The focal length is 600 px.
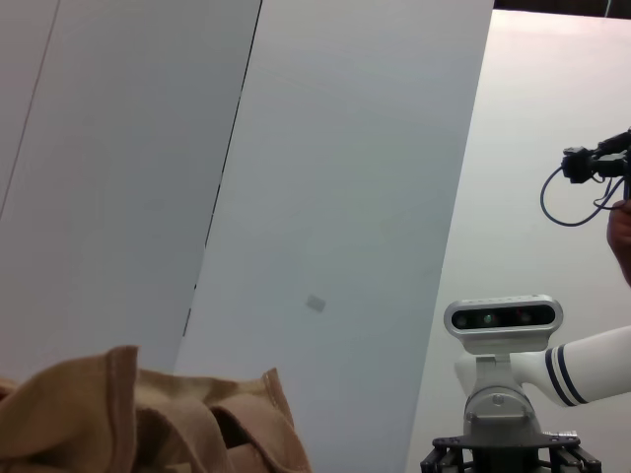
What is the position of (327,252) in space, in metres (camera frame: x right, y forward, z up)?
(0.032, 1.002, -0.023)

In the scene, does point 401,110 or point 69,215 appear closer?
point 69,215

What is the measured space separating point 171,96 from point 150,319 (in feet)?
1.038

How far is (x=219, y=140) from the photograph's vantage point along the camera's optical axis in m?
0.967

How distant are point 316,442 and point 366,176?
1.475 ft

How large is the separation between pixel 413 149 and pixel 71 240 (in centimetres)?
58.4

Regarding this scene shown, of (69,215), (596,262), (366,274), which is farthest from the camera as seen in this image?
(596,262)

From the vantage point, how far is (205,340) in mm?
973

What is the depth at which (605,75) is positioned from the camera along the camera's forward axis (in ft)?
6.087

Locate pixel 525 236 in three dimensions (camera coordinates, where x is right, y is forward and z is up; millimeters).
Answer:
(669, 1863, 7)

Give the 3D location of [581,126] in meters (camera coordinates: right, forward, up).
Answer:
(0.832, 1.855, 0.345)

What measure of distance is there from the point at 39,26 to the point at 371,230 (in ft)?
1.950

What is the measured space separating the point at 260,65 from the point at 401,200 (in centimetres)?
32.5

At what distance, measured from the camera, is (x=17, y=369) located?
63.9 cm

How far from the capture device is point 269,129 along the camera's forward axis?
3.259ft

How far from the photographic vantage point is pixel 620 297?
178.0cm

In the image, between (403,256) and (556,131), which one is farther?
(556,131)

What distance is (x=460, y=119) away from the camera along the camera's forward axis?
1.037m

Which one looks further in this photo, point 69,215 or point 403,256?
point 403,256

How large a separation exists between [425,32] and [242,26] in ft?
1.019

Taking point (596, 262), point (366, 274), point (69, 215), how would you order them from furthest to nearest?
1. point (596, 262)
2. point (366, 274)
3. point (69, 215)

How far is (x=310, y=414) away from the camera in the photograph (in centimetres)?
99.2

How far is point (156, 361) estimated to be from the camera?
2.974ft
